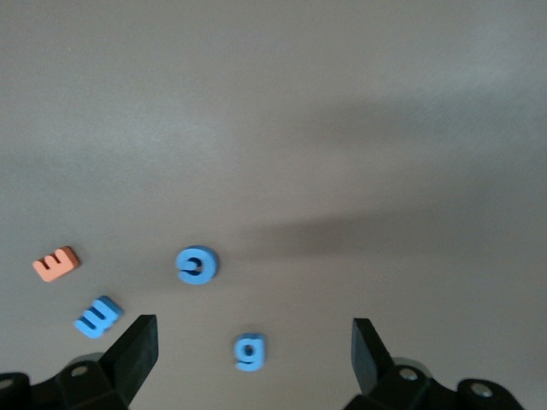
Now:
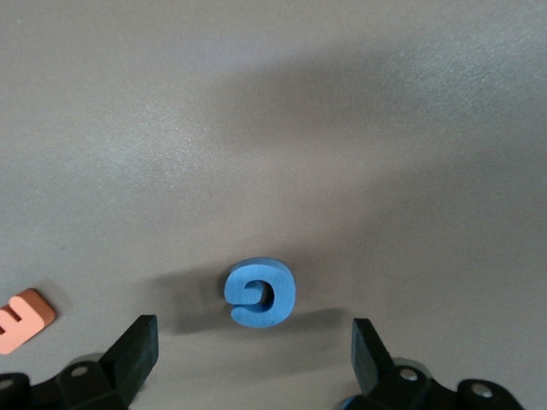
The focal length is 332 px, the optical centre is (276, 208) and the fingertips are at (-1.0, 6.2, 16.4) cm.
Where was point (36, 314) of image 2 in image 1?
[69, 261]
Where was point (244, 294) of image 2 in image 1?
[186, 264]
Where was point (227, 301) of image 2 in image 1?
[177, 267]
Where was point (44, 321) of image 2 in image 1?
[73, 266]
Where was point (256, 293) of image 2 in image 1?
[193, 264]
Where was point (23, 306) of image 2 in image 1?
[62, 255]
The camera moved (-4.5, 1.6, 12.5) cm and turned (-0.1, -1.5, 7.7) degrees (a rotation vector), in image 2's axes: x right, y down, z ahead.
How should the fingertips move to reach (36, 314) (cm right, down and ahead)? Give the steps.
Match in image 1: (69, 261)
Lens distortion: small
Corrected for the turn = (69, 261) rotated by (0.1, 1.5, -7.7) degrees = (90, 286)
Disparity in x = 90 - 36 = 54 px
Pixels from centre = 90 - 276 = -186 px
Depth = (focal length * move right - pixels from centre * move ahead) / disparity = (332 * (-4.5) - (-186) * 12.5) / 54 = (-1494 - (-2325)) / 54 = 831 / 54 = 15.4 cm
Right of the camera ~ -11.3 cm
Down from the camera ~ 5.0 cm
From the fingertips = (right, down, depth) - fingertips = (-11.3, 5.0, 15.4) - (-1.0, 6.2, 16.4) = (-10.3, -1.2, -1.0) cm
Between the fingers? no
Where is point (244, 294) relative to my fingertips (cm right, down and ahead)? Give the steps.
Match in image 1: (186, 264)
Lens distortion: small
Corrected for the turn = (186, 264) rotated by (0.1, 1.5, -7.7) degrees = (203, 274)
Disparity in x = 203 - 244 = -41 px
Pixels from centre = 203 - 276 = -73 px
Depth = (focal length * move right - pixels from centre * move ahead) / disparity = (332 * (-4.5) - (-73) * 12.5) / (-41) = (-1494 - (-912.5)) / (-41) = -581.5 / (-41) = 14.2 cm
Right of the camera = (x - centre x) * depth / focal length = (244 - 276) * 14.2 / 332 = -1.4 cm
Down from the camera = (y - centre y) * depth / focal length = (294 - 208) * 14.2 / 332 = 3.7 cm
From the fingertips = (right, down, depth) - fingertips = (-1.4, 3.7, 14.2) - (-1.0, 6.2, 16.4) = (-0.4, -2.5, -2.2) cm
Between the fingers? no
